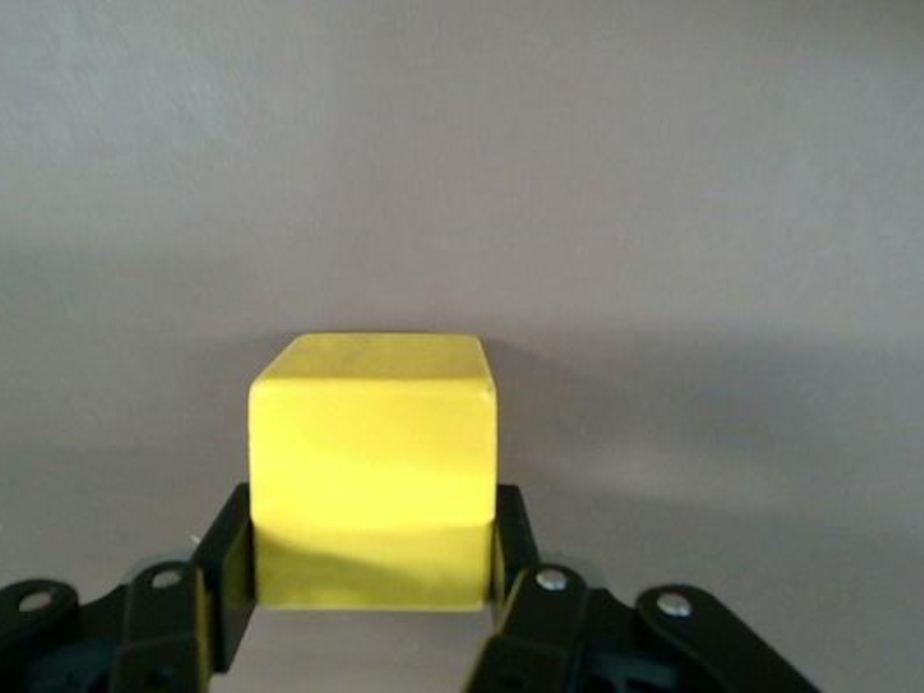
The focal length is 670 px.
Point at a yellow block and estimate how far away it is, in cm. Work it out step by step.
Location: (373, 428)
Edge pixels: (250, 471), (494, 471)
Size in pixels = 494 − 250 = 244 px
Actual size ≈ 4.8 cm
Distance from the camera = focal length × actual size / size in pixels = 670 × 4.8 / 244 = 13.2 cm
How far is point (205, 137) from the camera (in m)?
0.19
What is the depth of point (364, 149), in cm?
18.7
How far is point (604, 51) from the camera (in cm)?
18.4
